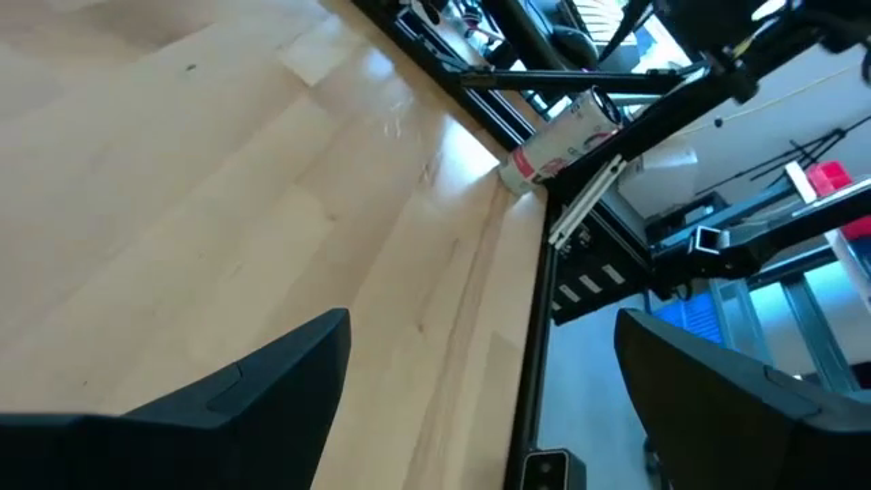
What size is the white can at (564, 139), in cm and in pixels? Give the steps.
Physical span ≈ 15.9 cm
Edges: (506, 186), (611, 102)
Span in the image = √((611 - 506)² + (186 - 102)²) = 134 px
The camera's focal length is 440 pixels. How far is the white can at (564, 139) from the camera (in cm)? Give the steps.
Distance from the camera = focal length · physical span / span in the image = 440 · 15.9 / 134 = 52.2 cm
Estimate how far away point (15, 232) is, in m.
0.23
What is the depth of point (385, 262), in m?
0.40
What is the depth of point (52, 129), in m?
0.27
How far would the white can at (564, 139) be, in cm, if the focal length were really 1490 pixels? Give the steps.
Distance from the camera = focal length · physical span / span in the image = 1490 · 15.9 / 134 = 176.8 cm
